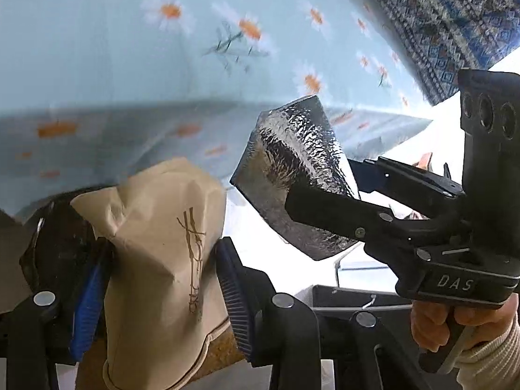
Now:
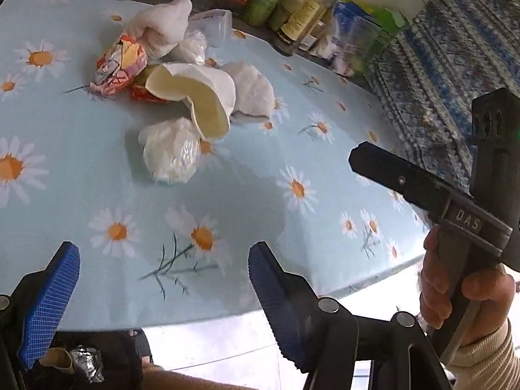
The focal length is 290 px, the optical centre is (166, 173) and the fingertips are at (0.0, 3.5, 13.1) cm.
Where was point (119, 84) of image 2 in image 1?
out of view
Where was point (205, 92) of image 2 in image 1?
out of view
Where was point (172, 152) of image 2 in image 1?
out of view
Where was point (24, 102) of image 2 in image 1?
out of view
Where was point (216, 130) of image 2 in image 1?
out of view
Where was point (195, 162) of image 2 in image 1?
out of view
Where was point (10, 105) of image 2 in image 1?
out of view
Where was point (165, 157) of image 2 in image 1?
out of view
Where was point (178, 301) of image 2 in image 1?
[243, 79]
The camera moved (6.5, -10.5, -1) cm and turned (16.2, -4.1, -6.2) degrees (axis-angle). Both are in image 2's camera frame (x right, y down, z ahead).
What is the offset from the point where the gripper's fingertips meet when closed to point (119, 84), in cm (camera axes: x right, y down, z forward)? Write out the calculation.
In image 1: out of view, so can't triangulate
Estimated depth ≈ 26.5 cm
Right of the camera ≈ -4.5 cm
Down from the camera ≈ -8.4 cm
Offset = (right, down, depth) − fingertips = (-4.5, -8.4, 26.5) − (0.0, 3.5, 13.1) = (-4.5, -11.9, 13.4) cm
Would the fingertips close on that exact spot? no
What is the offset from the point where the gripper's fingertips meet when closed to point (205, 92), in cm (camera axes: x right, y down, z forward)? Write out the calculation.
In image 1: out of view, so can't triangulate
Estimated depth ≈ 23.2 cm
Right of the camera ≈ 3.3 cm
Down from the camera ≈ -6.7 cm
Offset = (right, down, depth) − fingertips = (3.3, -6.7, 23.2) − (0.0, 3.5, 13.1) = (3.3, -10.2, 10.1) cm
Would the fingertips close on that exact spot? no
